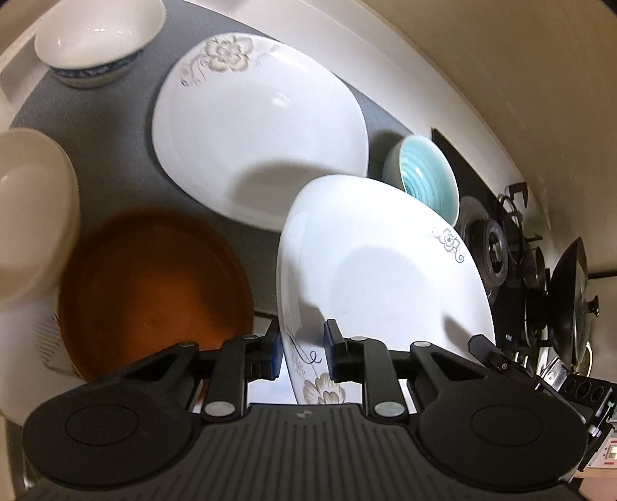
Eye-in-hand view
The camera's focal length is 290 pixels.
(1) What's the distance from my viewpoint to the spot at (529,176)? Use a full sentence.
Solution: The depth of the spot at (529,176) is 0.543 m.
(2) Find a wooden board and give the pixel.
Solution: I don't see the wooden board anywhere in the frame.
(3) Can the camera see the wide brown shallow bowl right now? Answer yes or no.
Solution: Yes
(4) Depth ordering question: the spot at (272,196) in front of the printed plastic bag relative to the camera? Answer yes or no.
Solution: I don't see the printed plastic bag anywhere in the frame.
